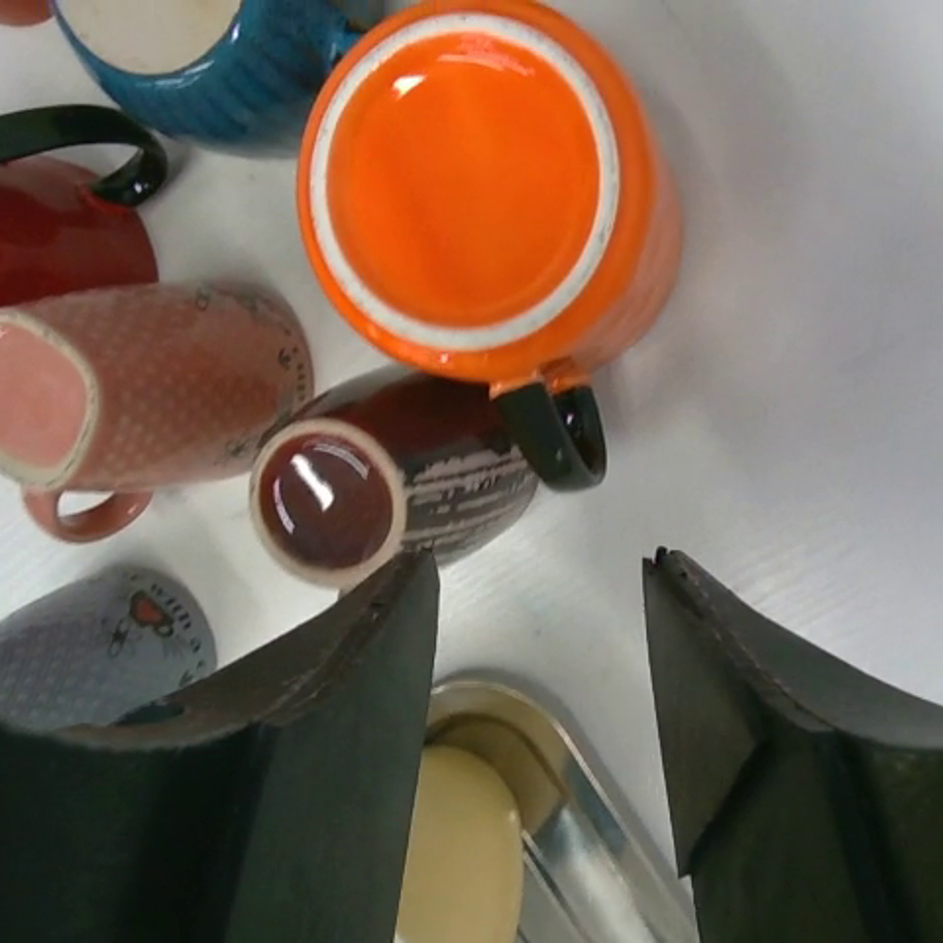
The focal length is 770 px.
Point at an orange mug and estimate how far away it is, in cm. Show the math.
Position in the image: (494, 221)
Edges: (401, 358), (624, 79)
Span in pixels = √((624 - 401)² + (358 - 79)²) = 357 px
Actual span ≈ 7.6 cm
Distance from the camera = focal length × actual span / span in pixels = 770 × 7.6 / 357 = 16.4 cm
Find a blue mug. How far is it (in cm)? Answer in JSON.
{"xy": [222, 73], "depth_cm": 19.8}
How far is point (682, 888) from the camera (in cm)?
27.0
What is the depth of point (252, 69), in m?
0.20
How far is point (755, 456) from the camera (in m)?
0.24
